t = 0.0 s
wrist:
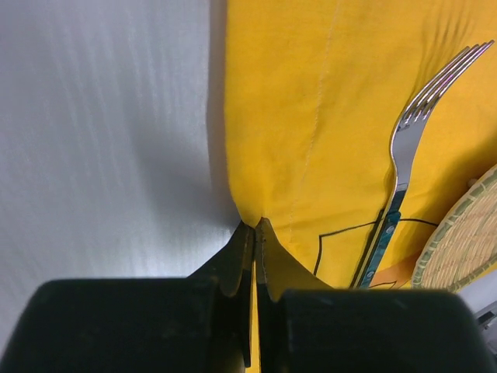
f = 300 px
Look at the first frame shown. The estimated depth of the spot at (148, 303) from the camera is 33mm.
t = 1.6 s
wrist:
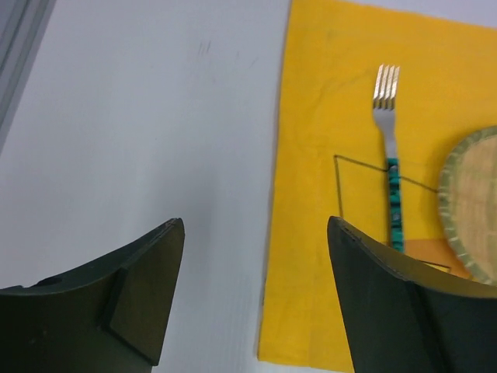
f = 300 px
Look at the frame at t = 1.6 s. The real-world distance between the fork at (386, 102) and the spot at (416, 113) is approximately 34mm.
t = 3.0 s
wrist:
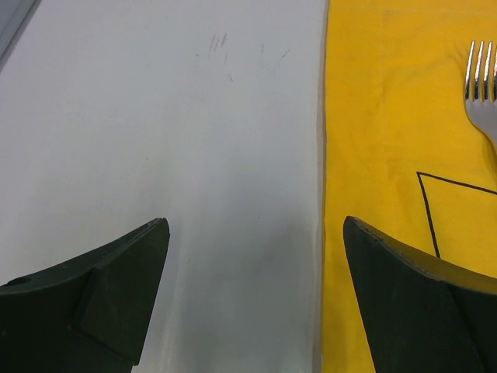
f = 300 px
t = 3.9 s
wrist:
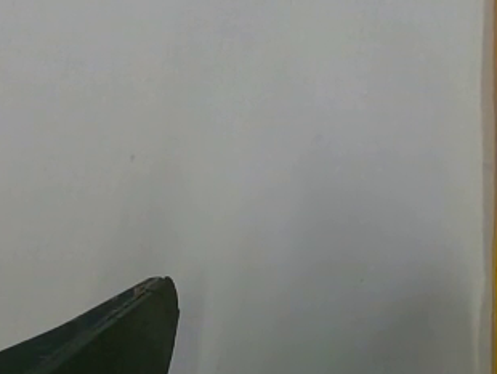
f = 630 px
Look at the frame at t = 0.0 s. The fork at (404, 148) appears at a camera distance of 163mm.
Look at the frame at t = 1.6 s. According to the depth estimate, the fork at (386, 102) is 319mm from the camera.
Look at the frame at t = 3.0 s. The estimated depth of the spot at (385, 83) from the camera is 227mm.
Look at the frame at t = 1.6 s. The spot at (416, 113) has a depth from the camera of 319mm.
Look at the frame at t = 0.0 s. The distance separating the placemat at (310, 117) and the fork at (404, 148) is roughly 70mm.
